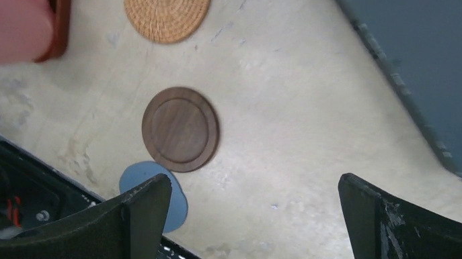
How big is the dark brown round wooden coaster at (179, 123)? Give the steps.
True span: about 8.9 cm
Opposite edges: (180, 87), (180, 172)
Span in pixels = 172 - 87 = 85 px
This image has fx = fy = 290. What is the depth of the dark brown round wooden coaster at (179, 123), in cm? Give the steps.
Distance from the camera = focal length * true span / span in pixels = 290 * 8.9 / 85 = 30.4 cm
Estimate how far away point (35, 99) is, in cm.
36.1
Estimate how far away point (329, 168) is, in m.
0.276
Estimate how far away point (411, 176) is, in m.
0.258
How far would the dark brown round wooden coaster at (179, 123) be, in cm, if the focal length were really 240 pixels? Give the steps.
Distance from the camera = focal length * true span / span in pixels = 240 * 8.9 / 85 = 25.1 cm
